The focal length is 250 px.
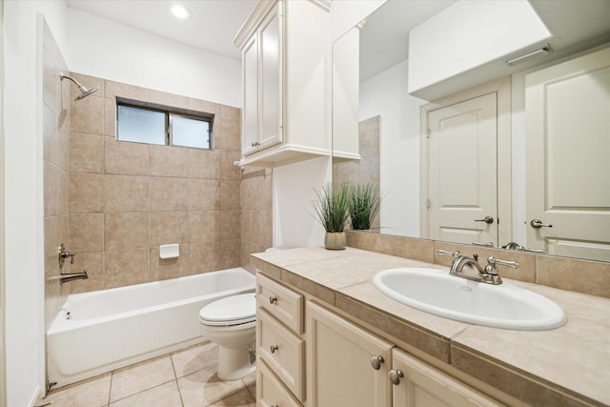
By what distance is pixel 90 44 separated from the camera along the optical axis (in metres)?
2.17

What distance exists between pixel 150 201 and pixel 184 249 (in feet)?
1.91

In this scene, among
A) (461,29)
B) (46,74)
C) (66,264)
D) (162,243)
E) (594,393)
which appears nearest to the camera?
(594,393)

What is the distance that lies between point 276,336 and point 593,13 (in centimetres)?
151

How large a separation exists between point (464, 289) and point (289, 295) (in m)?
0.60

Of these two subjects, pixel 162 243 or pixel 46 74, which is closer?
pixel 46 74

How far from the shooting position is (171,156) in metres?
2.55

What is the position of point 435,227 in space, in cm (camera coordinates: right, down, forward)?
(57, 11, 111)

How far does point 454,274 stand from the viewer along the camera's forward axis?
859 millimetres

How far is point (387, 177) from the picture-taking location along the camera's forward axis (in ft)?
4.40

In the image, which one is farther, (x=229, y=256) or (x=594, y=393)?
(x=229, y=256)

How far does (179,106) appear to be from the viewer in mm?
2574

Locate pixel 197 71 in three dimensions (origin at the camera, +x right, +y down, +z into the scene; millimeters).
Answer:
(-1149, -1409, 2689)

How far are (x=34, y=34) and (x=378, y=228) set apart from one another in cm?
229

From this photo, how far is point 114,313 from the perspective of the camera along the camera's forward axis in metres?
2.22

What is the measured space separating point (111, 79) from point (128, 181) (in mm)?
918

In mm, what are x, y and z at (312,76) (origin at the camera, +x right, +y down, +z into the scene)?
(44, -777, 1539)

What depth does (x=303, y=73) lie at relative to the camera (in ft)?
4.91

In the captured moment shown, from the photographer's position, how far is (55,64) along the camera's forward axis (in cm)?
176

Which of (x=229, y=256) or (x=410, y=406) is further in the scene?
(x=229, y=256)

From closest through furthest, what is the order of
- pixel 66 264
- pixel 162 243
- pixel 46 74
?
pixel 46 74, pixel 66 264, pixel 162 243

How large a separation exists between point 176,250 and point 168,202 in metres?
0.49

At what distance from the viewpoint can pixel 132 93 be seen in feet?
7.70
